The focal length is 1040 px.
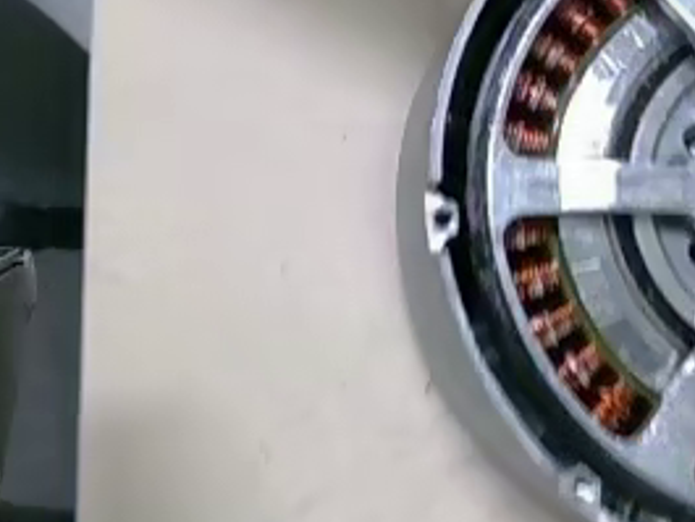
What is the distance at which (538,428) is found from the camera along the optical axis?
13.2cm

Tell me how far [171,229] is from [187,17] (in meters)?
0.031

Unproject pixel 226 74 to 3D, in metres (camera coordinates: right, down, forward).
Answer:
(-0.018, -0.027, 0.148)

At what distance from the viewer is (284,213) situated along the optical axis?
0.147m

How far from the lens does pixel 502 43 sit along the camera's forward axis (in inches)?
5.30

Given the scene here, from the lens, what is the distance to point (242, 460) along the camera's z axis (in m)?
0.143

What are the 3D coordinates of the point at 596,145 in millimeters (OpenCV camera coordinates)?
(32, -15, 135)

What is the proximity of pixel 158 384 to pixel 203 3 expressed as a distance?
5.5cm

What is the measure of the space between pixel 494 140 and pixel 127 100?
52 millimetres

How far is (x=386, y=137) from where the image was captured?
150 mm

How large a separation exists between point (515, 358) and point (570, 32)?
43mm

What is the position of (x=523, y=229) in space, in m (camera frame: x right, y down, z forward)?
(0.022, -0.004, 0.134)

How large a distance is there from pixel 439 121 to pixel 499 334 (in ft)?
0.093

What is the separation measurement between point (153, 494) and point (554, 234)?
63 mm

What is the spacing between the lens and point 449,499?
5.74 inches

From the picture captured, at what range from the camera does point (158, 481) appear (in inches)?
5.56

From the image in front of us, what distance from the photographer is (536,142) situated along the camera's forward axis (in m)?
0.137

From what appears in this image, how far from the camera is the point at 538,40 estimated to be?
0.443 feet
